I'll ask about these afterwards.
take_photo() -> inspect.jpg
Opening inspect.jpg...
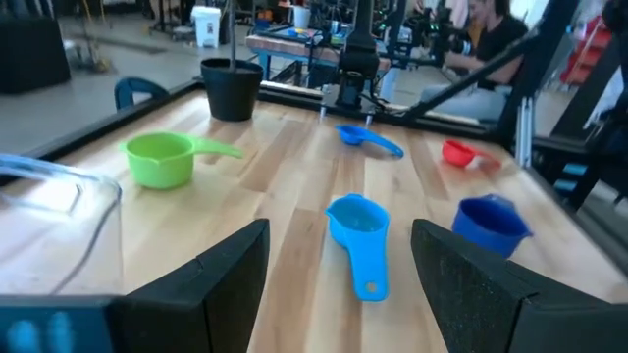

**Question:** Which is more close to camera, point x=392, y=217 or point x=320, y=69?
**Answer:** Point x=392, y=217

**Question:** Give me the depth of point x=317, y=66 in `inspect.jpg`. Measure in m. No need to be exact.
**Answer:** About 1.7 metres

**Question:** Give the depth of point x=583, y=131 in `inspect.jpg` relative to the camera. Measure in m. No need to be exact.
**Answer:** About 2.8 metres

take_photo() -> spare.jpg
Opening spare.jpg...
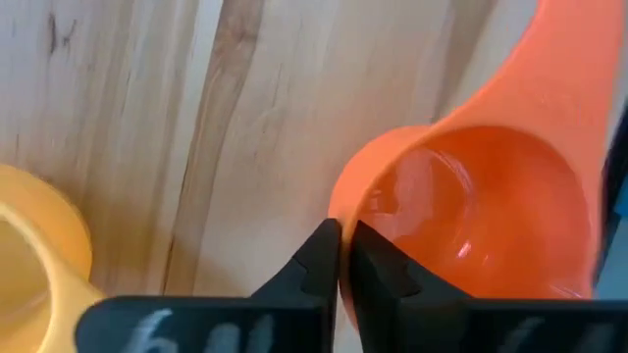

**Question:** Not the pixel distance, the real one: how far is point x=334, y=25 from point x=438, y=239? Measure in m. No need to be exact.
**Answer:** About 0.1 metres

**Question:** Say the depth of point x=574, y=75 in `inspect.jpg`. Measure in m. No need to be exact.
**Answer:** About 5.9 metres

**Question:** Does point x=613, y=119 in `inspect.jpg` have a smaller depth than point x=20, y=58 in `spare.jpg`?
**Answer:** Nope

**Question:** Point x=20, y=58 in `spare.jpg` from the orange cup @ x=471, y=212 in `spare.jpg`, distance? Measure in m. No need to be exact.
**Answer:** About 0.2 metres

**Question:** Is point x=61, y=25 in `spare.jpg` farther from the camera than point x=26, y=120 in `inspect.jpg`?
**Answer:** Nope

